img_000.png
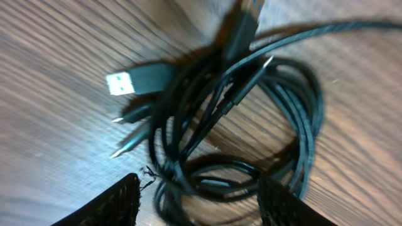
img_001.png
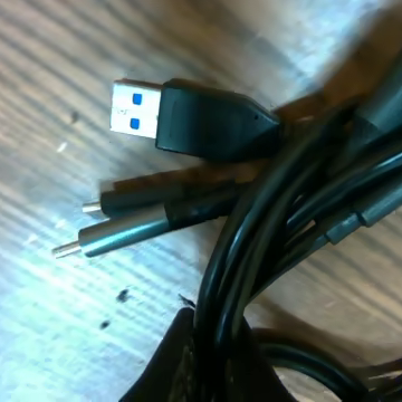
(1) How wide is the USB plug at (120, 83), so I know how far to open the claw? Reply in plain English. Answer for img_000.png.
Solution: Roughly 17 mm.
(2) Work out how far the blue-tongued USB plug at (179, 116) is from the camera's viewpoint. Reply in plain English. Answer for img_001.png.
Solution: That's 90 mm.
